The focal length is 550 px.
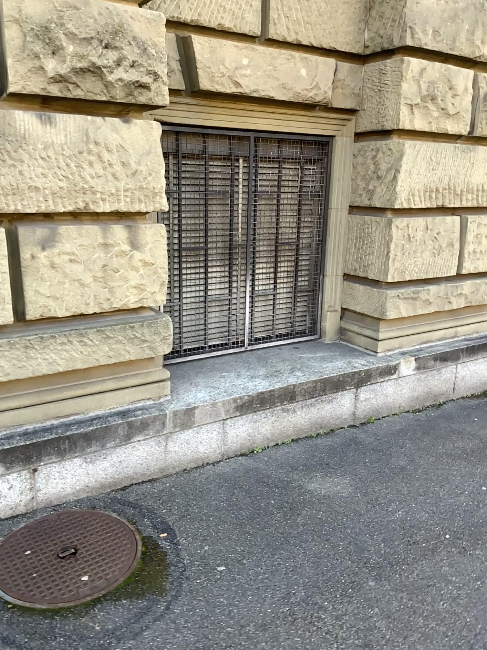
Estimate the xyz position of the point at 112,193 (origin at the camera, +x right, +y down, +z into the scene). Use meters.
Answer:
(-0.64, -0.64, 2.66)

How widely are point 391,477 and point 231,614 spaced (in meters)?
1.44

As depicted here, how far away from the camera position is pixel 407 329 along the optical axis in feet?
13.7

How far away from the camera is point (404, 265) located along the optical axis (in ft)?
13.0

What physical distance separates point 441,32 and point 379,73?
0.49m

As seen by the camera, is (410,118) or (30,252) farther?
(410,118)

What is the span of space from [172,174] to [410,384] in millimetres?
2244

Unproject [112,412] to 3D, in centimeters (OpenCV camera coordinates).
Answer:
(-69, 47, 292)

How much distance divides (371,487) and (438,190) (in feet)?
7.07

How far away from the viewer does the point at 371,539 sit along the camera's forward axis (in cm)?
266

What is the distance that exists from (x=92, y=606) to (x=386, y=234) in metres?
2.95

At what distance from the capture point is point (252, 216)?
3.87m

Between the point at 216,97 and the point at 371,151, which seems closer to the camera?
the point at 216,97

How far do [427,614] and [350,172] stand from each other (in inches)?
111

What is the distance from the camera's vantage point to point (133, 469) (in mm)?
2983

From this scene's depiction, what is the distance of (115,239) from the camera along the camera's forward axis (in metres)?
2.80

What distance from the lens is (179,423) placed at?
3.09 metres

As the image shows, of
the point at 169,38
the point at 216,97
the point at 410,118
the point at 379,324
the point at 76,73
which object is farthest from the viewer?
the point at 379,324

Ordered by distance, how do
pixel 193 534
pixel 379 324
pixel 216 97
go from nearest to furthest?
pixel 193 534 → pixel 216 97 → pixel 379 324

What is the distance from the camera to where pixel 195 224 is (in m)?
3.68

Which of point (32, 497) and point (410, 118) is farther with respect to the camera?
point (410, 118)

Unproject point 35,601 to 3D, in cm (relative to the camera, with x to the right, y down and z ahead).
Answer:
(-81, 107, 214)

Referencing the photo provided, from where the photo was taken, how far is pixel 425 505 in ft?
9.71
